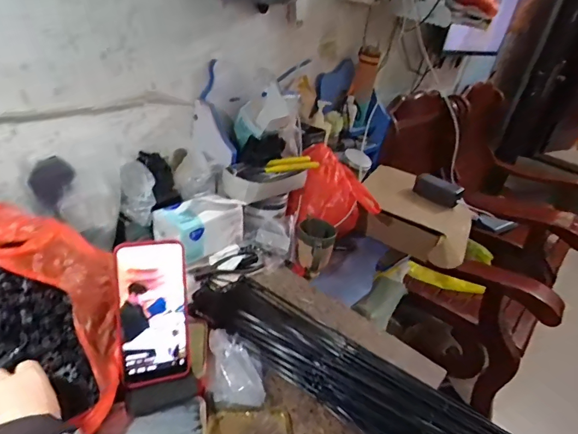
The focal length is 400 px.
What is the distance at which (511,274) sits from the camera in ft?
4.19

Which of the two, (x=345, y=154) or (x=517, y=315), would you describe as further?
(x=517, y=315)

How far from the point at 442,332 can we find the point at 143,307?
1.26 meters

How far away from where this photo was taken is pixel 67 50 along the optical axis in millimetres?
653

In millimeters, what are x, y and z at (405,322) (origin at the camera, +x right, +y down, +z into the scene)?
(433, 392, 1501)

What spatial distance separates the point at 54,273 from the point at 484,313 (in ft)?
4.27

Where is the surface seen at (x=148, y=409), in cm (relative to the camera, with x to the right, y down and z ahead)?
(-16.3, 22.3, 46.9)

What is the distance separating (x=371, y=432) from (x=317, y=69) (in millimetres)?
1025

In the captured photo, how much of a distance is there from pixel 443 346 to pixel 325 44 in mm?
1130

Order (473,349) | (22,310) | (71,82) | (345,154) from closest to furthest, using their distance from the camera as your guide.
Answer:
(22,310), (71,82), (345,154), (473,349)

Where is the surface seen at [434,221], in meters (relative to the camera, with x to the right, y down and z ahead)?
(0.434, 0.012, 1.211)

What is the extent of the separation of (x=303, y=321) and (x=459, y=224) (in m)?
0.68

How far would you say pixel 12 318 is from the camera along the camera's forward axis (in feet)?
1.49

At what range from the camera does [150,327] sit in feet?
1.54

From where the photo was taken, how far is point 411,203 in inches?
48.97

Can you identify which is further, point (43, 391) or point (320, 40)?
point (320, 40)

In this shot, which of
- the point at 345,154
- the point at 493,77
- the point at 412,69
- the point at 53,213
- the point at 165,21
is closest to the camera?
the point at 53,213

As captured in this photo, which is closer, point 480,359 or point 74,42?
point 74,42

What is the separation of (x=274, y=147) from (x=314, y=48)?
0.49 m

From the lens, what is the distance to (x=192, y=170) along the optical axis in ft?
2.65

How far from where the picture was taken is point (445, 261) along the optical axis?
101.0cm

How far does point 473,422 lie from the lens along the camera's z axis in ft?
1.72

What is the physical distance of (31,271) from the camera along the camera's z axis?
45.0 cm
